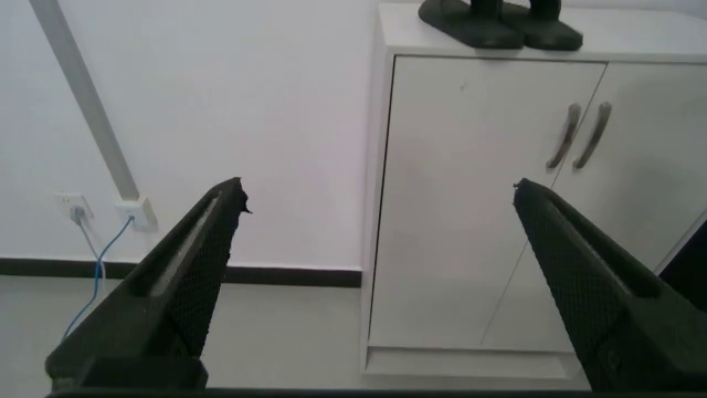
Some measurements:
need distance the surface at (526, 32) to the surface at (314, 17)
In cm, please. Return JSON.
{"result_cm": 30.9}
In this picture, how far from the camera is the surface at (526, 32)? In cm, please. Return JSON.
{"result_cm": 35.6}
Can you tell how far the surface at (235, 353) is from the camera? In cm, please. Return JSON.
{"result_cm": 76.7}
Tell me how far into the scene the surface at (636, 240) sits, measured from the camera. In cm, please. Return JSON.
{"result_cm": 50.5}
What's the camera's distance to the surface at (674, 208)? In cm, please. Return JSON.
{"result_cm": 47.2}
